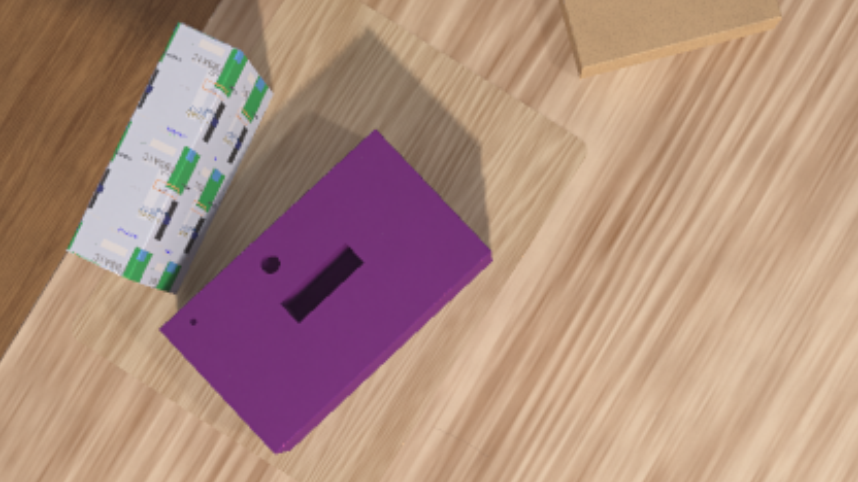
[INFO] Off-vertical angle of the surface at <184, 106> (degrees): 90 deg
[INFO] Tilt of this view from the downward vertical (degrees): 8 deg
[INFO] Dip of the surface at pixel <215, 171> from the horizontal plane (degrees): 90 deg
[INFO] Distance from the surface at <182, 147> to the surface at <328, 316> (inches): 4.8 inches
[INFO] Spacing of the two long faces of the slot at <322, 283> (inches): 0.6 inches
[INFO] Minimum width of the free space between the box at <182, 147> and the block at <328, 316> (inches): 0.8 inches
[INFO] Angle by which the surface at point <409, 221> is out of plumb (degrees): 90 deg
